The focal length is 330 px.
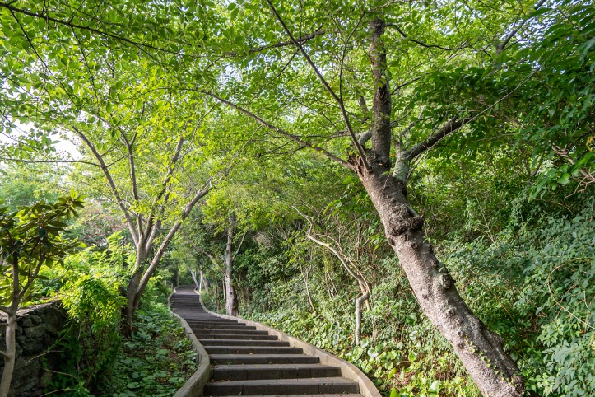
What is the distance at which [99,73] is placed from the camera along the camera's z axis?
4.22 m

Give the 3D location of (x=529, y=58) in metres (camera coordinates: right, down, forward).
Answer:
(2.08, -1.25, 2.99)

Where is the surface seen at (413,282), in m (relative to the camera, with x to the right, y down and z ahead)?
(1.20, 0.88, 3.42)

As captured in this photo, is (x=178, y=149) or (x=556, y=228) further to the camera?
(x=178, y=149)

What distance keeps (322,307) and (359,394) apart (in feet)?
9.83

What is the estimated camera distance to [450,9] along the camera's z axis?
14.6ft

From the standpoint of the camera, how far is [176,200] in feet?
23.7

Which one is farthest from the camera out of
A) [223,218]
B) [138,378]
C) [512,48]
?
[223,218]

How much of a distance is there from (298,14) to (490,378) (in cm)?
400

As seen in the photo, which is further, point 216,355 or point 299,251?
point 299,251

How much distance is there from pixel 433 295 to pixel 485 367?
2.36 feet

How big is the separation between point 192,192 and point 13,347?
6.22 m

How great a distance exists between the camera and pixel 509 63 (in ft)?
10.00

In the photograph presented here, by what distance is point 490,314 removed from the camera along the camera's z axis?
3312mm

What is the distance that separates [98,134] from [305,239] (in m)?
4.78

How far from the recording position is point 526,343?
311 cm

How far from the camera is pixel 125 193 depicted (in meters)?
7.75

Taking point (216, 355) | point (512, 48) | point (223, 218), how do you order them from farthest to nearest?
point (223, 218) > point (216, 355) > point (512, 48)

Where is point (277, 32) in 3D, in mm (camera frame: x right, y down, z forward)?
(-226, -1907, 3895)

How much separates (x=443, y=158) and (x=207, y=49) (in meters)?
3.12

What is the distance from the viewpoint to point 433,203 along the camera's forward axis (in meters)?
5.29

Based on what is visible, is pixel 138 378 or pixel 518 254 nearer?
pixel 518 254

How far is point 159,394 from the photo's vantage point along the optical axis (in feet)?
13.8
